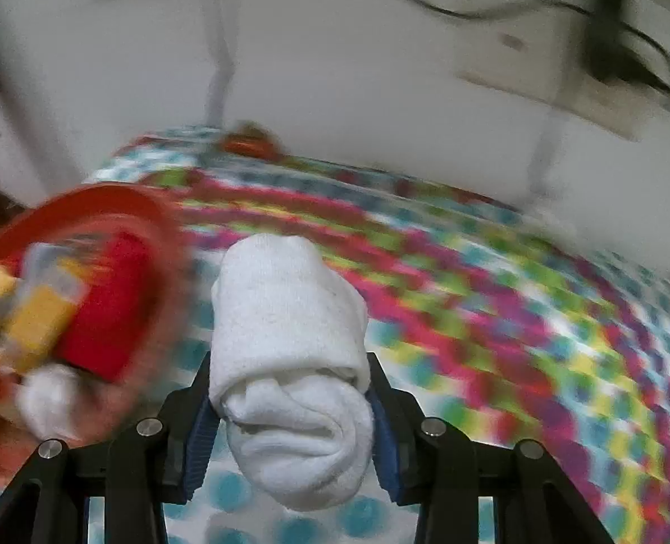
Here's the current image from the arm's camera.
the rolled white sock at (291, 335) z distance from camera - 9.1 centimeters
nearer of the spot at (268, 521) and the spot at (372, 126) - the spot at (268, 521)
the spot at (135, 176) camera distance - 33.3 centimeters
